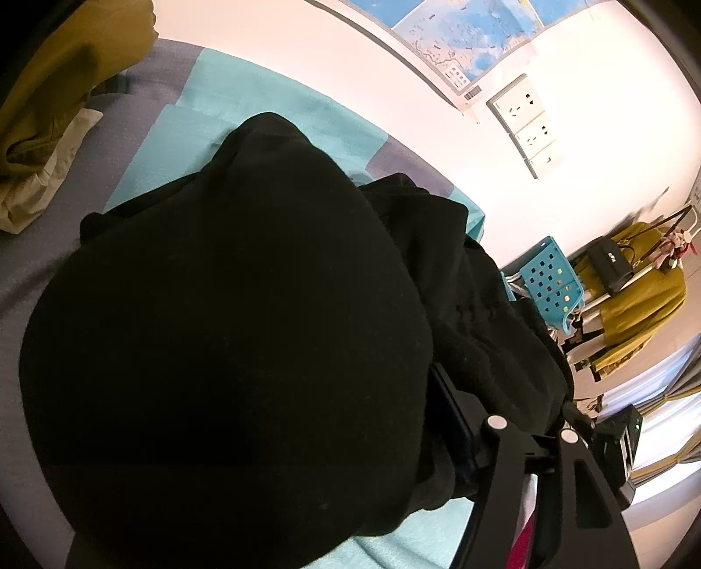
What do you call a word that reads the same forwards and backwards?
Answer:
A palindrome
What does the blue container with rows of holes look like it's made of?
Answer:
It looks like it's made of plastic.
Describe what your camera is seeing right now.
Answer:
A big bundle of black fabric lies on a bed with striped bedding, with a black gripper in front of it and a white wall, clothes on a rack and curtains in the background.
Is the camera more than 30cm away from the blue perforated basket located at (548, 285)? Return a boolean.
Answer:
True
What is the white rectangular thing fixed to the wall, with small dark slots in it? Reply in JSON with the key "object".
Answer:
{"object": "wall power outlets"}
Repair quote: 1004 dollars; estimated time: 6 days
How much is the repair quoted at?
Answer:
1004 dollars
